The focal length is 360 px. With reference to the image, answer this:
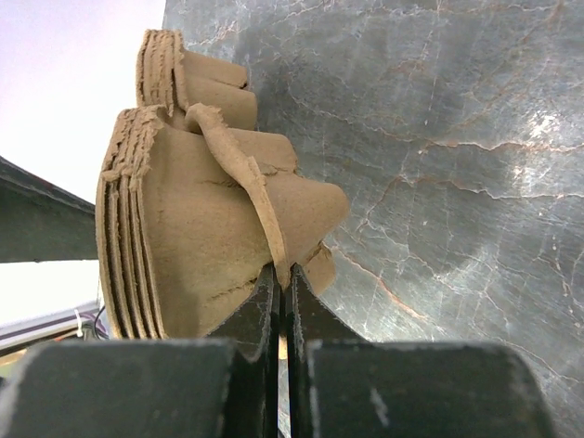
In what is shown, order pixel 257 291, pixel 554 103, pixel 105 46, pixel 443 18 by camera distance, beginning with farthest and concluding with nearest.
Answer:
pixel 105 46, pixel 443 18, pixel 554 103, pixel 257 291

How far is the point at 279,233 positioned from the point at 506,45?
5.10 inches

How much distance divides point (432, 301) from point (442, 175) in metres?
0.067

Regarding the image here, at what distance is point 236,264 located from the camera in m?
0.128

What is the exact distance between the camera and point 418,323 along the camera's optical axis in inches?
7.93

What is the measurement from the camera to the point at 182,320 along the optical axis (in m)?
0.124

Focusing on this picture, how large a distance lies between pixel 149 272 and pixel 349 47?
17.0 centimetres

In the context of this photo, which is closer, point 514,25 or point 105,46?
point 514,25

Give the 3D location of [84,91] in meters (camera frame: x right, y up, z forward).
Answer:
(-0.246, 0.151, 0.424)

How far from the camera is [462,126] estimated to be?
171mm

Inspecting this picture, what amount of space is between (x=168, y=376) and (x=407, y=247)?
18.4cm

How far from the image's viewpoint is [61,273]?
1.868 feet

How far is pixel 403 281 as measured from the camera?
0.671 ft

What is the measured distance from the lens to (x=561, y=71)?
142mm

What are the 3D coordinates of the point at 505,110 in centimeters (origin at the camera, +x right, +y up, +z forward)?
(9.3, 4.7, 15.7)

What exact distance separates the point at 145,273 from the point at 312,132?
157 millimetres

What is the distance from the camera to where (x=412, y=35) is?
0.181 meters

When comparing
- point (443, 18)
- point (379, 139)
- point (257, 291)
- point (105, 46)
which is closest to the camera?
point (257, 291)

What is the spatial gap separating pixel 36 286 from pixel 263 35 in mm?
537

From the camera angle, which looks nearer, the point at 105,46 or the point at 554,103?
the point at 554,103

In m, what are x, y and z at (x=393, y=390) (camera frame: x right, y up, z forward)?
(0.009, -0.015, 0.032)

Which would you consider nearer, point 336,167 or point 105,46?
point 336,167

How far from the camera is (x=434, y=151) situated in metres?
0.181
